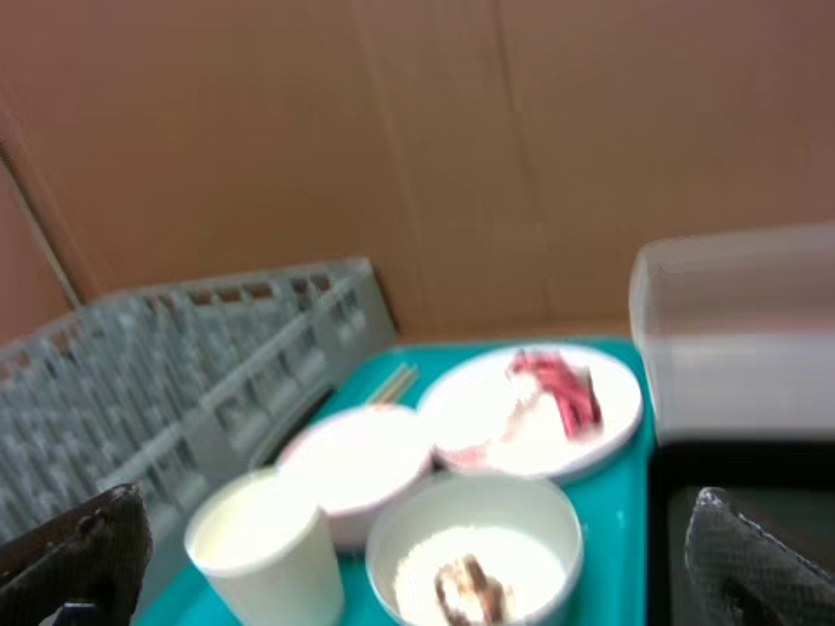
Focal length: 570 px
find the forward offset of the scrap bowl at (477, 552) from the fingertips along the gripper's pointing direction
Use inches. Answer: about 7.4 in
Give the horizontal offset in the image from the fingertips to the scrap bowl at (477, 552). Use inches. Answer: right by 1.5 in
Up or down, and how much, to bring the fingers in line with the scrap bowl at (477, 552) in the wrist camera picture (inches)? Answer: down by 8.4 in
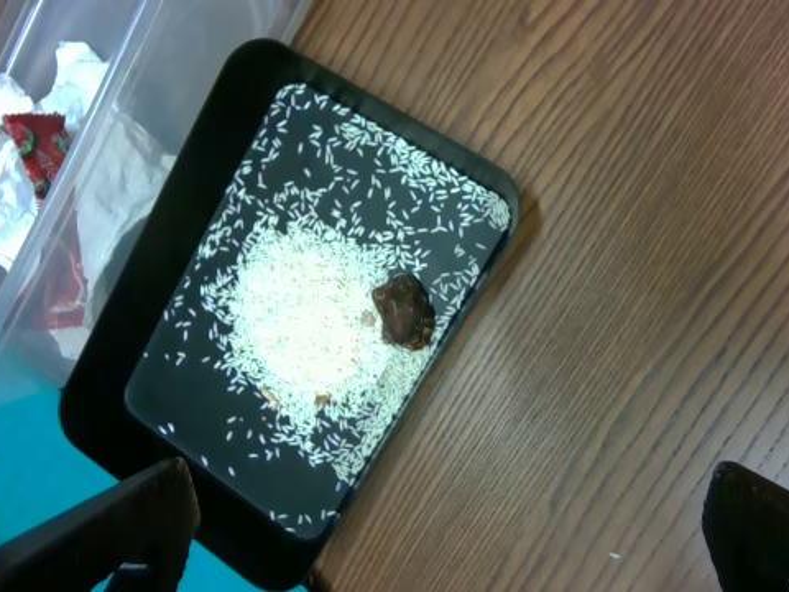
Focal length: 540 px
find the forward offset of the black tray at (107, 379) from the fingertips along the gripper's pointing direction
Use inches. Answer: about 8.5 in
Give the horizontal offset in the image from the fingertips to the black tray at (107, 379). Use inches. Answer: left by 8.7 in
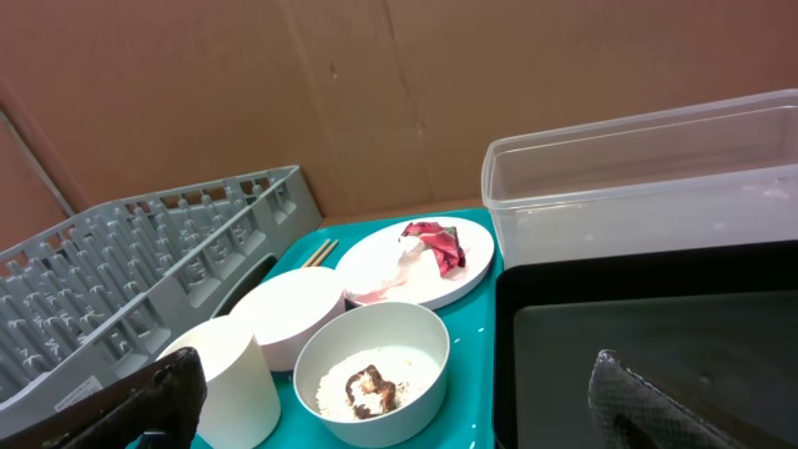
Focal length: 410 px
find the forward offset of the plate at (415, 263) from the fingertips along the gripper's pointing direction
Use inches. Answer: about 12.4 in
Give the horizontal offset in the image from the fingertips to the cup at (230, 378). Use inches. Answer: left by 4.5 in
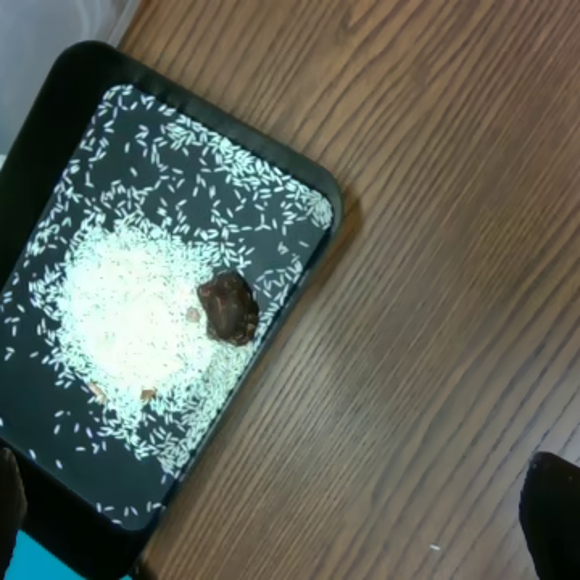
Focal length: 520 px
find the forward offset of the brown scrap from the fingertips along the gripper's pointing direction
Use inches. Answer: about 7.8 in
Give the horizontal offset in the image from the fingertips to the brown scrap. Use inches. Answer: left by 1.0 in
